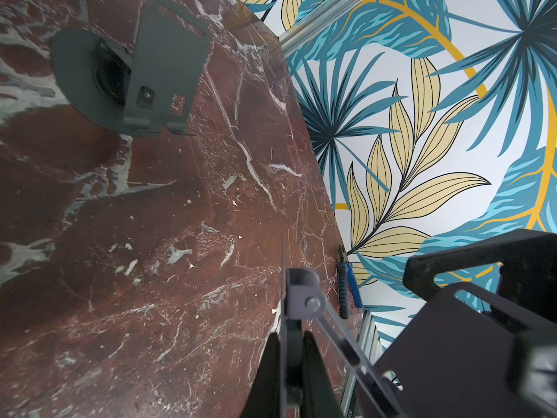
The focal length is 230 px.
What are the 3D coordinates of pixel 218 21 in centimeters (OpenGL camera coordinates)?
(-9.6, 28.2, -38.0)

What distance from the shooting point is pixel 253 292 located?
0.926 ft

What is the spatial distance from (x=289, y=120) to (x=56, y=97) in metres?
0.409

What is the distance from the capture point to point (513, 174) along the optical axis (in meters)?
0.454

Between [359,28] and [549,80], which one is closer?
[549,80]

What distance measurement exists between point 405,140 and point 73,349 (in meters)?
0.626

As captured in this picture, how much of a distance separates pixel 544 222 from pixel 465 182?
0.508 ft

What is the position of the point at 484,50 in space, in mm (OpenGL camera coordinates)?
(419, 301, -454)

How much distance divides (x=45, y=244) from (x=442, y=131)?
25.41 inches

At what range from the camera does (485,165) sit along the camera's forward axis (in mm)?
475

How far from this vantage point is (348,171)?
2.043 ft

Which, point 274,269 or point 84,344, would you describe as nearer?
point 84,344

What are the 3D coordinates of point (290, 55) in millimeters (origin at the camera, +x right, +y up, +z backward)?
(34, 398, -647)

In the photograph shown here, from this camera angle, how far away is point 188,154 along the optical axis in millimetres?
256

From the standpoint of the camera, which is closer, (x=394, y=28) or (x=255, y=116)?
(x=255, y=116)

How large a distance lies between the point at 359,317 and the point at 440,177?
0.364m

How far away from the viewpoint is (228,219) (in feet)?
0.917

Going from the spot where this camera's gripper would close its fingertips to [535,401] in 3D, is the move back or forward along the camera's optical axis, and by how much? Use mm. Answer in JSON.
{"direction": "back", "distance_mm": 38}

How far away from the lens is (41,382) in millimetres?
131

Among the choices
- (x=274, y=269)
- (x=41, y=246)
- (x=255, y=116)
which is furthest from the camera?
(x=255, y=116)

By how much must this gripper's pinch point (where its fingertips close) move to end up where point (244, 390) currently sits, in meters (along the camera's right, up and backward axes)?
(-0.038, -0.118, -0.140)

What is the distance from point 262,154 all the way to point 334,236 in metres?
0.284

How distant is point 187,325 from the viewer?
0.204 meters

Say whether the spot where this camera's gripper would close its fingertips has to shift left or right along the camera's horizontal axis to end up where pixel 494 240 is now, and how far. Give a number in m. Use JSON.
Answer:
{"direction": "right", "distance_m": 0.112}

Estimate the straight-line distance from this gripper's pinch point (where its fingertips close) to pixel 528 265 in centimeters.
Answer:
13.1

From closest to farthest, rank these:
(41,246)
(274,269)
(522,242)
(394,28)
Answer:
(522,242)
(41,246)
(274,269)
(394,28)

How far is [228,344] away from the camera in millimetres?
234
